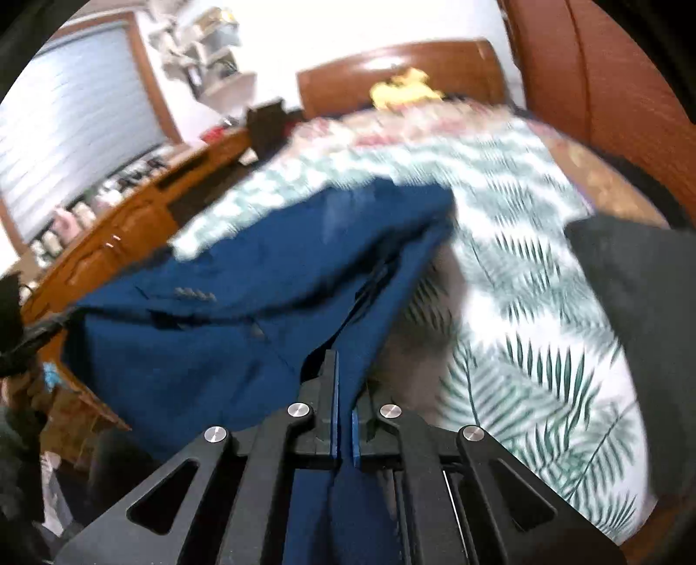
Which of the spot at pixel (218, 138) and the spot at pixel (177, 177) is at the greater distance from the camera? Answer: spot at pixel (218, 138)
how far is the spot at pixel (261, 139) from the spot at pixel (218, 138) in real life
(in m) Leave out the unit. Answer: 0.49
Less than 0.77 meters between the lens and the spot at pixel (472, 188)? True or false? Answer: True.
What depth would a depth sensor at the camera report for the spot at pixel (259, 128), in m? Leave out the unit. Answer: 1.30
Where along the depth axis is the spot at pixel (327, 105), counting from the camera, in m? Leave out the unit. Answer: 1.64
